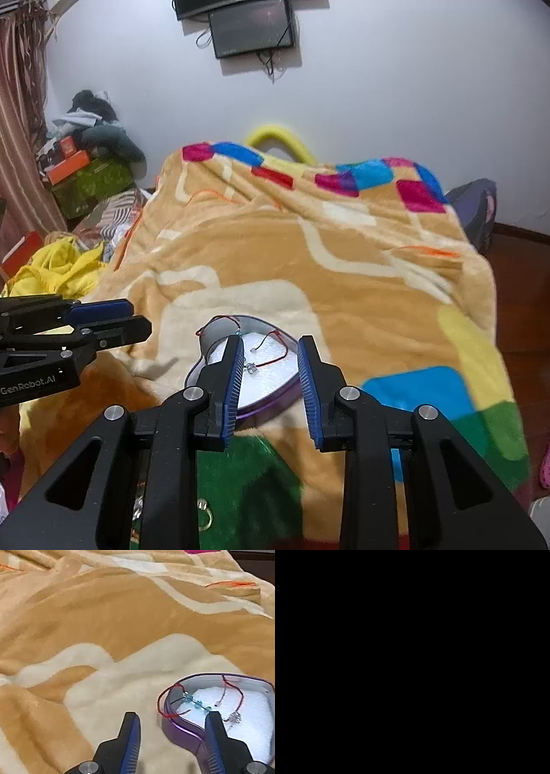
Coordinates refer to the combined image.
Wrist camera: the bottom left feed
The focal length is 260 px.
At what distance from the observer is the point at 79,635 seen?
0.25m

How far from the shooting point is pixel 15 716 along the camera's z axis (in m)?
0.19

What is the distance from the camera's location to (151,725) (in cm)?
20.9

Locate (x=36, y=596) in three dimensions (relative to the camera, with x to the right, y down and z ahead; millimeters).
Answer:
(-115, -71, 265)

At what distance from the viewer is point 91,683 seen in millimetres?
227

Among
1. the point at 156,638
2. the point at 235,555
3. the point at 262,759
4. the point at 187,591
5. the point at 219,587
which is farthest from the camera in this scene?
the point at 235,555

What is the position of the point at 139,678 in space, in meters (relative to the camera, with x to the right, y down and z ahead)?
(0.002, 0.015, 0.238)

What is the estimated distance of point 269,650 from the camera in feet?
0.89

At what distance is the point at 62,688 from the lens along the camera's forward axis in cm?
22.1

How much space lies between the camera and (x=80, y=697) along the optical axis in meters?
0.22

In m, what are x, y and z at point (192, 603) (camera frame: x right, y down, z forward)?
(0.066, -0.070, 0.300)

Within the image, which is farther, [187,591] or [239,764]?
[187,591]

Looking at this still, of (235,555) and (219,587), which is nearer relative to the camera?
(219,587)

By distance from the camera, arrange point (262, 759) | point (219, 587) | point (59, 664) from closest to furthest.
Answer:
1. point (262, 759)
2. point (59, 664)
3. point (219, 587)

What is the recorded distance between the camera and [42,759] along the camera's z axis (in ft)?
0.57

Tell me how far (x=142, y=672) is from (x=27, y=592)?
0.624 ft

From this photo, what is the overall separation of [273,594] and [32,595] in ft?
1.52

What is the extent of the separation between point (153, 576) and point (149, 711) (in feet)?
0.62

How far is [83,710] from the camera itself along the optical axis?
0.689ft

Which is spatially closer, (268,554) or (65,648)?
(65,648)

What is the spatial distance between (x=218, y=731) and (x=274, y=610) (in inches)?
18.20

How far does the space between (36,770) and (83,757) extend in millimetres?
38

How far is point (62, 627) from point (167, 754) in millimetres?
156
